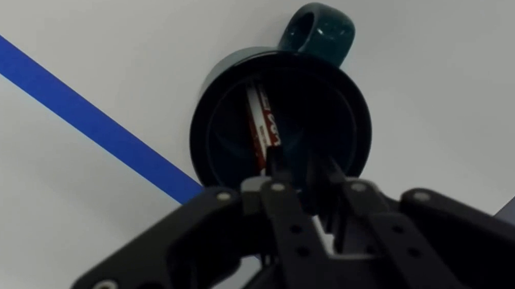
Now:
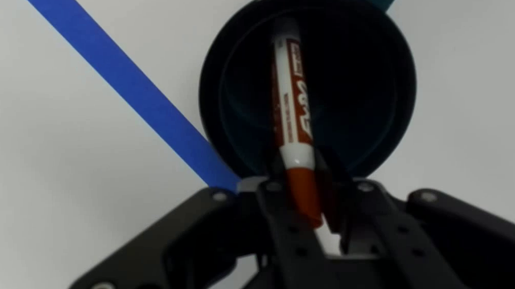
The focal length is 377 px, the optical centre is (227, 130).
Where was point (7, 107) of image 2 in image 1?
[23, 185]
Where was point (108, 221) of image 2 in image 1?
hidden
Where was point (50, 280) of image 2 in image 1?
out of view
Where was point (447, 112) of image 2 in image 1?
[407, 129]
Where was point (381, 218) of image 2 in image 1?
on the gripper
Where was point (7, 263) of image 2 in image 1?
out of view
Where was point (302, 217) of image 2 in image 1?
on the gripper
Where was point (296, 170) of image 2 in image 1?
hidden
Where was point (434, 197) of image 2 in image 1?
on the gripper
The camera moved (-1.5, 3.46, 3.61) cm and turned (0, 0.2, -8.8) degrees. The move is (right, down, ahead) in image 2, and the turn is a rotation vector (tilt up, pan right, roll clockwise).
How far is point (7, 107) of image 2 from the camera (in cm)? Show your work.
Same point in image 1: (23, 185)
Lens distortion: small
With the camera's turn undone = (23, 185) rotated by (0, -0.2, 8.8) degrees = (15, 153)
Disparity in y = 153 - 107 = 46 px
Pixels from centre = 153 - 130 = 23 px
Depth = (focal length · move down - pixels from centre · move ahead) / disparity = (377 · 3.46 - 23 · 3.61) / 46 = (1304.42 - 83.03) / 46 = 1221.39 / 46 = 26.6 cm
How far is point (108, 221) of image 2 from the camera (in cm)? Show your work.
Same point in image 1: hidden, so can't triangulate
Depth ≈ 29.2 cm
